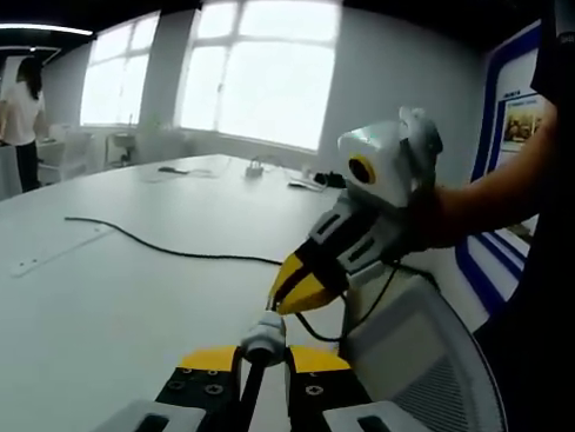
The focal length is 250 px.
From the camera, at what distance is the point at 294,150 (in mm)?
2503

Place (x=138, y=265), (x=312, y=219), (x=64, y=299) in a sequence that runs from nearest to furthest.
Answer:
1. (x=64, y=299)
2. (x=138, y=265)
3. (x=312, y=219)

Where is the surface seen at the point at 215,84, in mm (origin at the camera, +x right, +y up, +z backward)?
(-813, 1600, -2602)

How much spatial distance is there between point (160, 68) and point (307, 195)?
2.98 metres

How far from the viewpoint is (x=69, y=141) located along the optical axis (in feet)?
6.62

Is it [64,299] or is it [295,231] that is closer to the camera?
[64,299]

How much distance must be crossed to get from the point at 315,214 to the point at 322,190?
55.6cm

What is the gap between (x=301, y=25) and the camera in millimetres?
2127

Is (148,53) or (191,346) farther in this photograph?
(148,53)

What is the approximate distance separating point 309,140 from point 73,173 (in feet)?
9.33

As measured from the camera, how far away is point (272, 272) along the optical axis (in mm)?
523

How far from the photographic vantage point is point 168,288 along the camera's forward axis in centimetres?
38.7

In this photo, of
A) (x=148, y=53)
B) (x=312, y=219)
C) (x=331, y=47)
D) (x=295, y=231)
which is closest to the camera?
(x=295, y=231)

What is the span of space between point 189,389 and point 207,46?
3408 millimetres

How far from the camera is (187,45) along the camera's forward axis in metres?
2.48

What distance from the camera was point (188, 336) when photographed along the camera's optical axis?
11.99 inches

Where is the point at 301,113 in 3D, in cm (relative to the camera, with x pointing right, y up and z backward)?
(16.2, 105.9, -242.6)

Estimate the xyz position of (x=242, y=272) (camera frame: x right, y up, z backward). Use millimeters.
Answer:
(-91, -116, -497)

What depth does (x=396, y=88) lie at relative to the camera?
197.8cm

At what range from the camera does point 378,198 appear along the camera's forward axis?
0.20 meters

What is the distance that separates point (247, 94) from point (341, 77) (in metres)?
1.05

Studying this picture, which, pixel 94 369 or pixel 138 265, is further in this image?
pixel 138 265

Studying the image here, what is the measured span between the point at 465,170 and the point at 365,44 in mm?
1525
